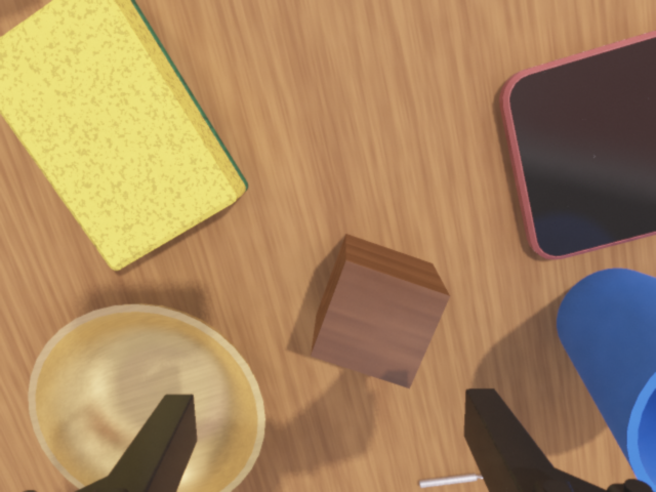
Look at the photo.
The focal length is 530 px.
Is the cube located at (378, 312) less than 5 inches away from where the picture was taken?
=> No.
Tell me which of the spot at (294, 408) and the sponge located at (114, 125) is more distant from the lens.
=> The spot at (294, 408).
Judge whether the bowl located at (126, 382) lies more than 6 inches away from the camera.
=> Yes.
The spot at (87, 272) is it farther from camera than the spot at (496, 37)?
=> Yes.
